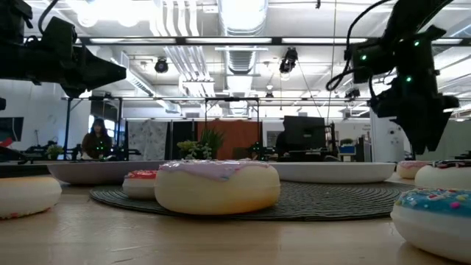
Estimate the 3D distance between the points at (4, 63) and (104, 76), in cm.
13.4
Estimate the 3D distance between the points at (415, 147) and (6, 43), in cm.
70.0
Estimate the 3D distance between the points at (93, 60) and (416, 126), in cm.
57.5
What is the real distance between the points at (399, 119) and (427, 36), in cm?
15.0
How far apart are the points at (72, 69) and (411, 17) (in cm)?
56.2
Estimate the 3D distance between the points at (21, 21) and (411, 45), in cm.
66.1
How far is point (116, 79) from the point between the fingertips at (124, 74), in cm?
1.8
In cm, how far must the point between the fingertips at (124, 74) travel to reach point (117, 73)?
2.0
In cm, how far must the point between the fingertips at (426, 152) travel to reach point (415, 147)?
3.3
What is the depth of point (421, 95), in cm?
41.3
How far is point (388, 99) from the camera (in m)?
0.456
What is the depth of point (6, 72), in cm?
37.7
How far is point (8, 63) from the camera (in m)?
0.371
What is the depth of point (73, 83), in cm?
44.5
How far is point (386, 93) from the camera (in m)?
0.460
